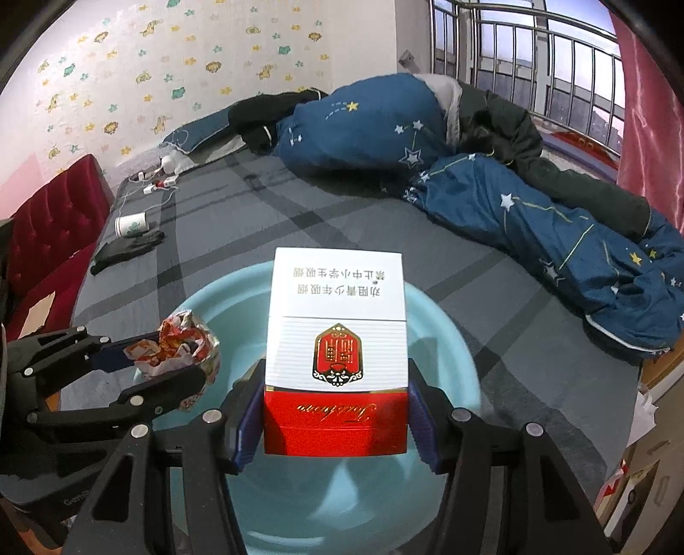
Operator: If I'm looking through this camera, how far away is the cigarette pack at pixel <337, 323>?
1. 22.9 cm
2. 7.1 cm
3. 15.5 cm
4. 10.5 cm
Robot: 4
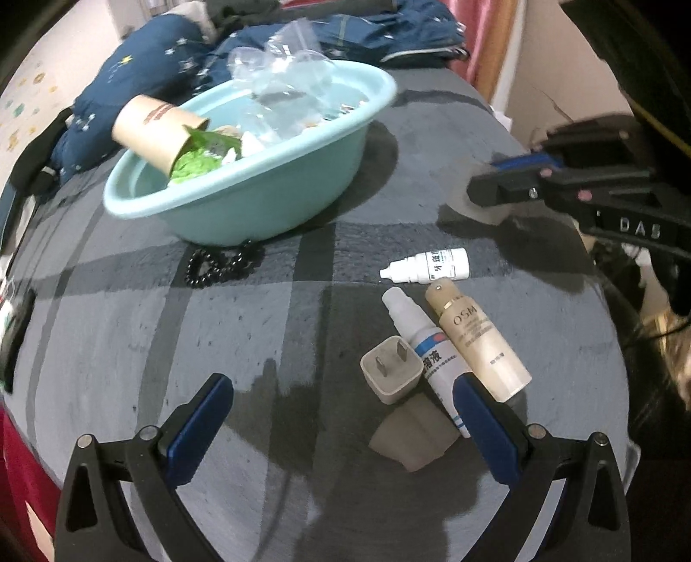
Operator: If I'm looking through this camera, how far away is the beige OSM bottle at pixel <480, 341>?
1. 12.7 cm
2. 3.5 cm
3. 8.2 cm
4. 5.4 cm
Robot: 1
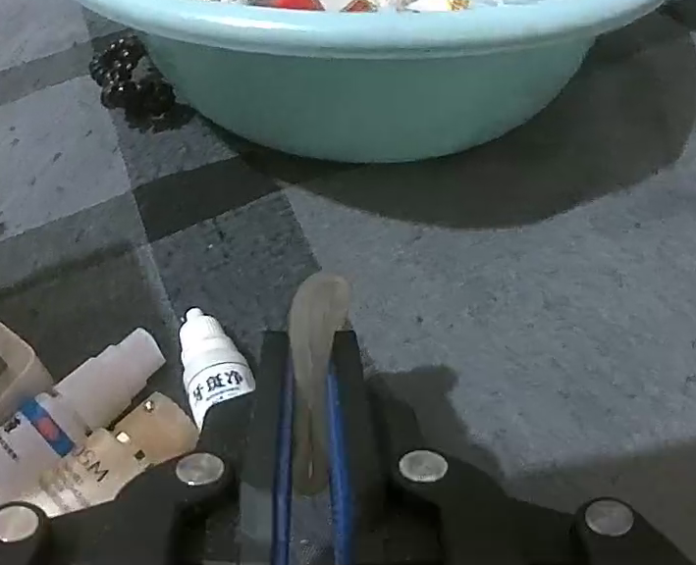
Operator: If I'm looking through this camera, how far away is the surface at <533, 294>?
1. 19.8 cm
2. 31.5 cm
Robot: 1
